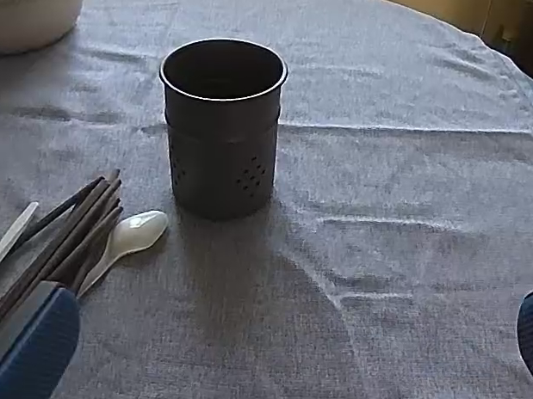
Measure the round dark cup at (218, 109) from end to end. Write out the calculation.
Physical size ≈ 12.3 cm
Endpoints: (205, 217), (227, 39)
Size in pixels = sqrt((227 - 205)^2 + (217 - 39)^2) = 179 px
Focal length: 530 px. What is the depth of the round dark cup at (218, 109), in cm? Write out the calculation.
Distance from the camera = focal length * physical size / size in pixels = 530 * 12.3 / 179 = 36.4 cm
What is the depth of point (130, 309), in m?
0.293
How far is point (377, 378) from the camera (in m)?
0.271
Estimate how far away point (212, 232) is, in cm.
35.3
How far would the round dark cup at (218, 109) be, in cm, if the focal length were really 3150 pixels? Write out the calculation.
Distance from the camera = focal length * physical size / size in pixels = 3150 * 12.3 / 179 = 216.5 cm
